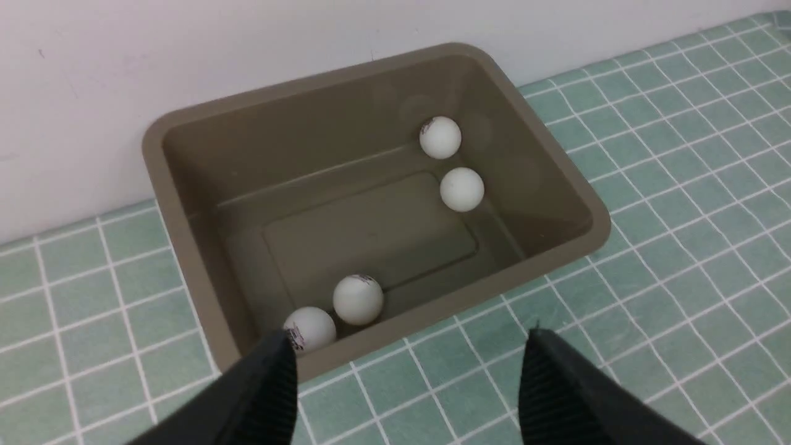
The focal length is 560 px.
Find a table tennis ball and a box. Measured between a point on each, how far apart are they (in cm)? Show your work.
Table tennis ball: pixel (462, 183), depth ~ 49.4 cm
Box: pixel (295, 175), depth ~ 51.0 cm
Offset in the image plane ~ 15.2 cm
Depth offset = 51.0 - 49.4 = 1.6 cm
Distance = sqrt(offset in the image plane**2 + depth offset**2) = sqrt(15.2**2 + 1.6**2) = 15.3 cm
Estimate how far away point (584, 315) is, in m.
0.481
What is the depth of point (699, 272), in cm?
52.0
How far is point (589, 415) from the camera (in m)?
0.085
